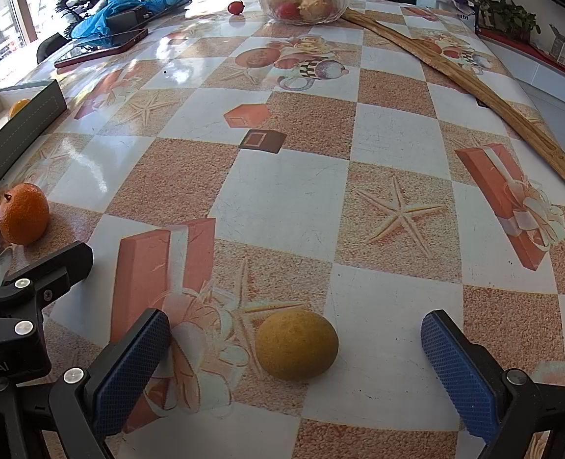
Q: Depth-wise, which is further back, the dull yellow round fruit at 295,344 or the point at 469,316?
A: the point at 469,316
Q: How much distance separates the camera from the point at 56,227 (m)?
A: ~0.145 metres
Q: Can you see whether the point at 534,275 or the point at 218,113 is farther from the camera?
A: the point at 218,113
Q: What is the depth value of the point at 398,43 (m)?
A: ~0.271 metres
